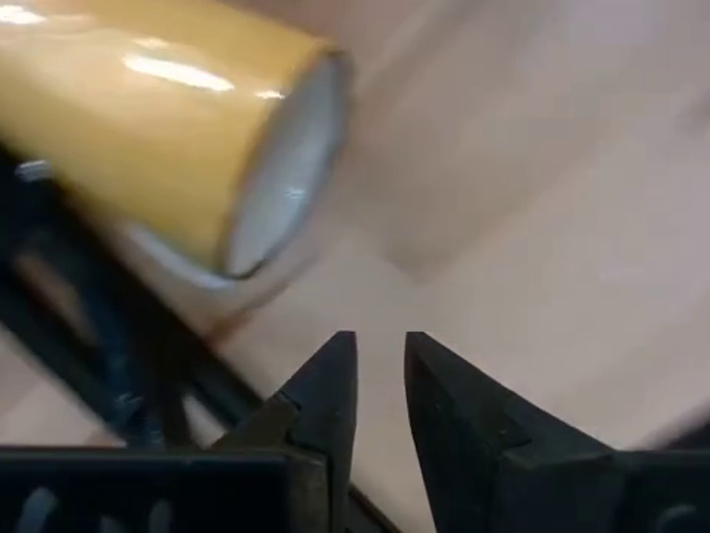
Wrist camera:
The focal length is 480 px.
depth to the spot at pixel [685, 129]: 0.21 m
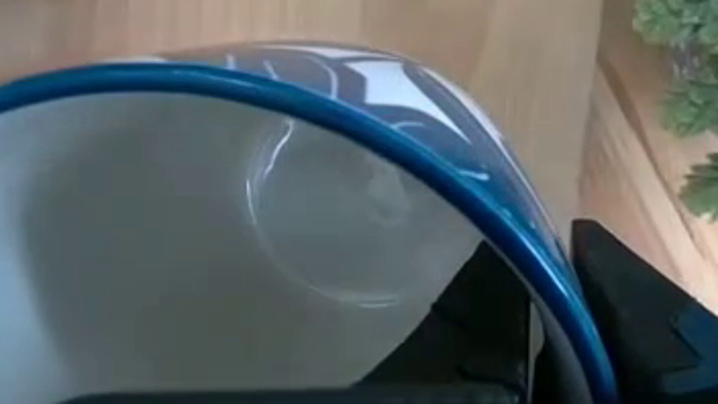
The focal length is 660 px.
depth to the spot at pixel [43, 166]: 0.10 m
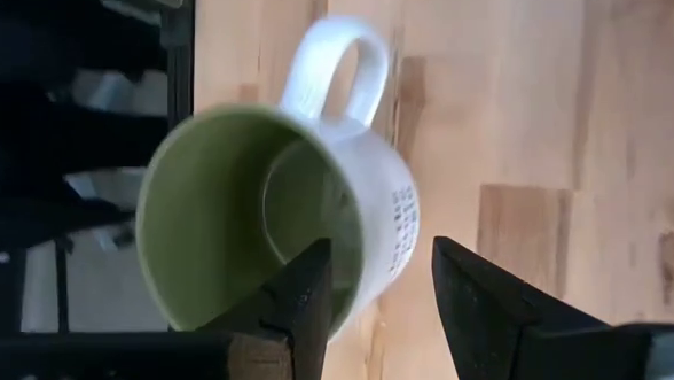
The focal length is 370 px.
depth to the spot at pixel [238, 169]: 0.18 m
